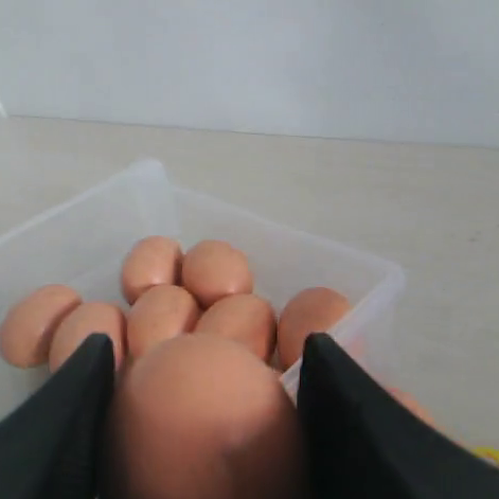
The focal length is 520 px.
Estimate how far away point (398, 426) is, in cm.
8.0
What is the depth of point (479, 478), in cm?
6.6
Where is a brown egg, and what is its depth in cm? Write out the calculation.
Position in the image: (31, 322)
Edge pixels: (11, 364), (57, 284)
Apparent span = sqrt((57 - 11)**2 + (364 - 284)**2) = 92 px
Real span ~ 5.5 cm
Distance from the camera = focal length * real span / apparent span = 520 * 5.5 / 92 = 31.1 cm
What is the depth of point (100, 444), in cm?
10.2
